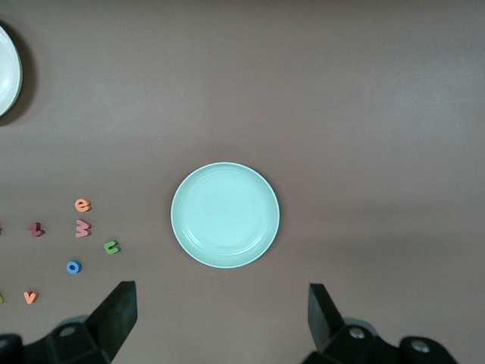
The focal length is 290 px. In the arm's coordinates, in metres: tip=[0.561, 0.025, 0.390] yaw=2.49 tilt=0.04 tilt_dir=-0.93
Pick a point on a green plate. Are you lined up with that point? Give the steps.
Green plate: at (225, 215)
Spot straight below the gripper: (245, 193)
Error right in the image ≈ -0.038 m
Error up in the image ≈ -0.041 m
Image right, in the arm's axes = (cos(yaw), sin(yaw)) = (cos(2.49), sin(2.49)) = (-0.795, 0.606)
Image up, in the arm's axes = (-sin(yaw), cos(yaw)) = (-0.606, -0.795)
Move = error right × image right + error up × image up = -0.038 × (-0.795, 0.606) + (-0.041) × (-0.606, -0.795) = (0.055, 0.010) m
Target = tip + move = (0.561, 0.025) + (0.055, 0.010) = (0.616, 0.035) m
Length of the move = √(0.055² + 0.010²) = 0.056 m
Lined up (within 0.02 m)? 0.056 ≥ 0.02, so no
